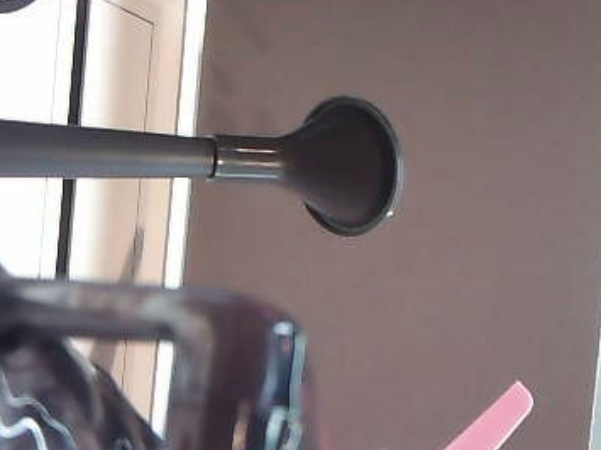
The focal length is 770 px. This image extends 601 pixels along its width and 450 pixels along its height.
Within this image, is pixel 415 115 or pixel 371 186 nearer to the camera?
pixel 371 186

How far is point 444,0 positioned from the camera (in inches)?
21.40

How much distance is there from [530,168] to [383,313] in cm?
15.2

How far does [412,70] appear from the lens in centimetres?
55.5

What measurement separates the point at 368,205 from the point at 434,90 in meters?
0.29

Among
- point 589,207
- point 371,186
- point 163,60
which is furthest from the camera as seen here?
point 163,60

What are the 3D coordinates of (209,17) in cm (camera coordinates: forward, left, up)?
(61.6, 7.0, 16.1)

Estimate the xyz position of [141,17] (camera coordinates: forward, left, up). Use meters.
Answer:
(0.569, 0.111, 0.147)

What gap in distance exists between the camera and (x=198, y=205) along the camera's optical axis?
2.048 ft

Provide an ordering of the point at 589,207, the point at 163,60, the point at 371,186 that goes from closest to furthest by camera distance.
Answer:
the point at 371,186 → the point at 589,207 → the point at 163,60

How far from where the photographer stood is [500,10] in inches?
20.79

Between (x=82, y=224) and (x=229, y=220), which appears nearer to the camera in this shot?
(x=82, y=224)

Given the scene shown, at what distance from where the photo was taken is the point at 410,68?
1.821 ft

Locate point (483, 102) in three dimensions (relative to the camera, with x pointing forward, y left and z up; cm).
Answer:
(53.5, -12.9, 8.7)

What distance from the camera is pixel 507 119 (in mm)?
529

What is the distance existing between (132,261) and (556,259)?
0.31 m

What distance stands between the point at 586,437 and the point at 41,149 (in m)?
0.42

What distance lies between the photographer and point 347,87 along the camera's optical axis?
574mm

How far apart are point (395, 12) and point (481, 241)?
0.583 ft

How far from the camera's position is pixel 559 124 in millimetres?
515

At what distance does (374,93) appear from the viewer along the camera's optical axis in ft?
1.86

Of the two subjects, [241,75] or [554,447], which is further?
[241,75]

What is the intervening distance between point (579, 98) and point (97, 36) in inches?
12.65
